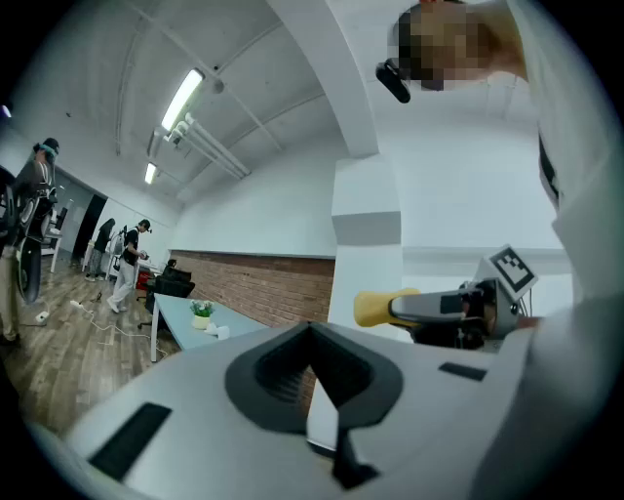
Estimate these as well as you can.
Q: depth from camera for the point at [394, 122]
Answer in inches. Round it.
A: 49
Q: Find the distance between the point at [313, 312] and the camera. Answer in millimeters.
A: 1112
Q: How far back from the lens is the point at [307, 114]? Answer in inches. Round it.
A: 58
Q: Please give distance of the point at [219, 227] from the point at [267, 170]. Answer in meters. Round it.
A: 1.12
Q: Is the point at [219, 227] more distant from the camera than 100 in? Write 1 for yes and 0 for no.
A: 0
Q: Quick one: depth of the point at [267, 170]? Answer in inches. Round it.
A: 76
